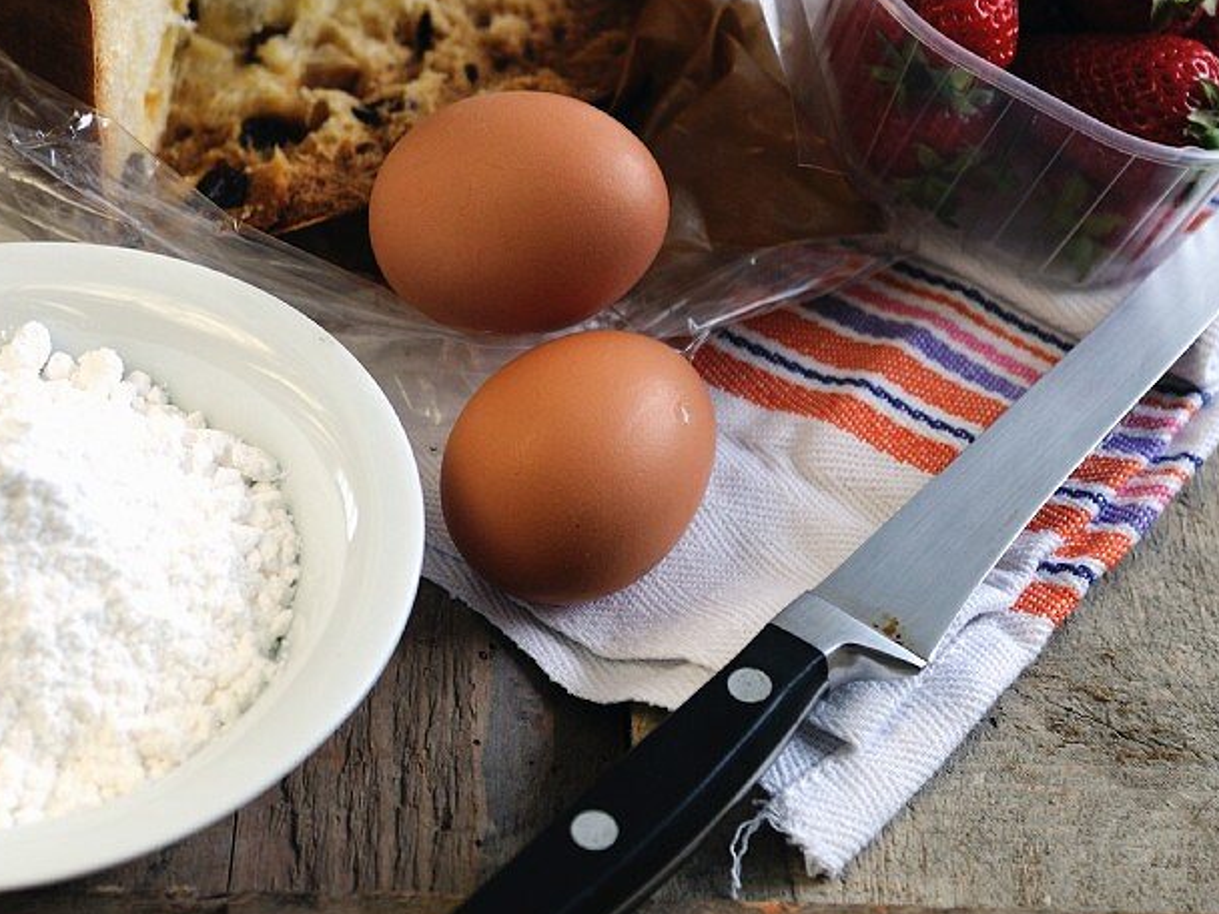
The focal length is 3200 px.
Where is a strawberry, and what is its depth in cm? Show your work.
Position in the image: (911, 113)
Endpoints: (853, 13), (957, 195)
Span in pixels = sqrt((957 - 853)**2 + (195 - 13)**2) = 210 px
True span ~ 3.8 cm
Distance from the camera = focal length * true span / span in pixels = 3200 * 3.8 / 210 = 57.9 cm
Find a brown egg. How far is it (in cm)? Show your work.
Position in the image: (516, 211)
Endpoints: (369, 227), (666, 199)
Span in pixels = sqrt((666 - 369)**2 + (227 - 199)**2) = 298 px
True span ~ 5.1 cm
Distance from the camera = focal length * true span / span in pixels = 3200 * 5.1 / 298 = 54.8 cm
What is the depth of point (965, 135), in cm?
58.3
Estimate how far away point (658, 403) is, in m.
0.521
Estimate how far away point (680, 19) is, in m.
0.630
